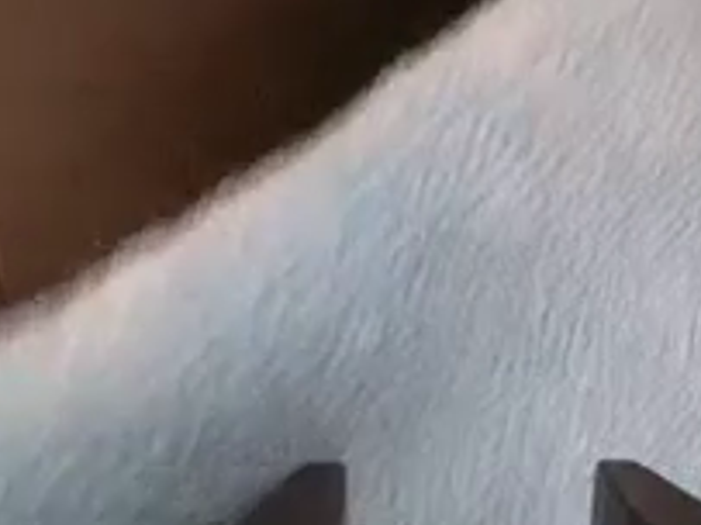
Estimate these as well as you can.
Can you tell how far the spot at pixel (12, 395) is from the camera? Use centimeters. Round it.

11

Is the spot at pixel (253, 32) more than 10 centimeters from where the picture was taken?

Yes

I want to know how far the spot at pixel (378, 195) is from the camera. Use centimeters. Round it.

14

